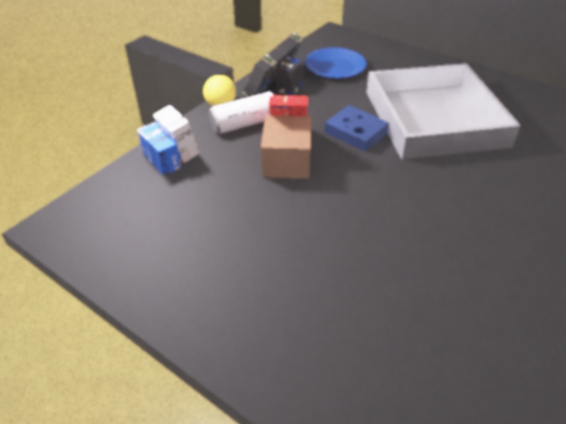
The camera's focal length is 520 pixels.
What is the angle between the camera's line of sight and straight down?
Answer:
45 degrees
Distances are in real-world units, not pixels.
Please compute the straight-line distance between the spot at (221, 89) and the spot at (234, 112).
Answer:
80 mm
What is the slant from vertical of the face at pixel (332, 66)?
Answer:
89 degrees
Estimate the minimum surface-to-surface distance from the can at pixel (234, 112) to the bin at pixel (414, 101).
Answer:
209 mm
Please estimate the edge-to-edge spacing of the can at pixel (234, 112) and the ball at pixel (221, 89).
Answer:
28 mm
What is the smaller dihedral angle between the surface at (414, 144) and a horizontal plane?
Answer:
89 degrees
